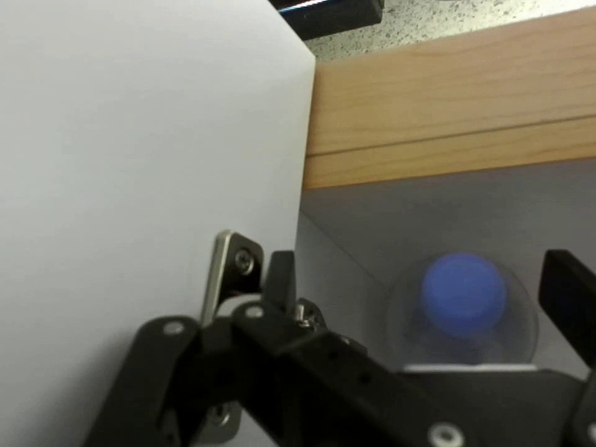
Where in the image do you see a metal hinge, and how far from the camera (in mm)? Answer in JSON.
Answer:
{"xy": [244, 261], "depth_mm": 148}

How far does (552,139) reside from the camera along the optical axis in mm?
158

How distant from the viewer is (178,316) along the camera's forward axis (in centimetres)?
11.3

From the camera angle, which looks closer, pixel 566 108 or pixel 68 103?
pixel 68 103

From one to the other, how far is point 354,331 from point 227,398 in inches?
6.35

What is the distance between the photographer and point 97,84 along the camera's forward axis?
0.11 metres

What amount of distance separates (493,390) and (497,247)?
0.542 ft

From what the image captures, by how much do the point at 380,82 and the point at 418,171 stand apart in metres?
0.05

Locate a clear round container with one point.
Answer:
(522, 323)

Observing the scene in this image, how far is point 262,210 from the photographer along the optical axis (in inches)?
6.49

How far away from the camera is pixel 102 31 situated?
4.59 inches

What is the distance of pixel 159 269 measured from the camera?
123mm

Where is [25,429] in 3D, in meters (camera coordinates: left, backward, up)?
(0.051, -0.091, -0.039)

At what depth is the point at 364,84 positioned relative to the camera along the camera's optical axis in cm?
20.2

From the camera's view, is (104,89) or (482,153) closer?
(104,89)

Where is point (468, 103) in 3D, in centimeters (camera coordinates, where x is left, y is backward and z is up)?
(-6.8, -17.7, 4.8)

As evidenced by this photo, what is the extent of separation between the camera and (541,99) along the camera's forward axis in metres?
0.17

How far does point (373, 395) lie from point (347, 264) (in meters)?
0.19

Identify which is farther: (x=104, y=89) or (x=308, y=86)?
(x=308, y=86)

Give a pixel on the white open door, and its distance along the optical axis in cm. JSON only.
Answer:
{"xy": [122, 143], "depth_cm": 11.8}
